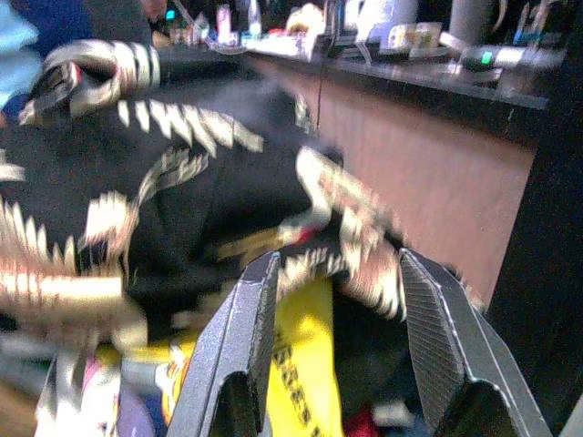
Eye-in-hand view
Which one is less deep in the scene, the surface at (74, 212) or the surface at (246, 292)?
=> Pretty sure it's the surface at (246, 292).
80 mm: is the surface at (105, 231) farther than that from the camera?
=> yes
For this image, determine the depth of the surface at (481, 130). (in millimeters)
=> About 557 mm from the camera.
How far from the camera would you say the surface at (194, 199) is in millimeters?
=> 164 mm from the camera.
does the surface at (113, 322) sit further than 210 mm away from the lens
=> no
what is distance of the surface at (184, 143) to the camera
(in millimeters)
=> Close to 177 mm.
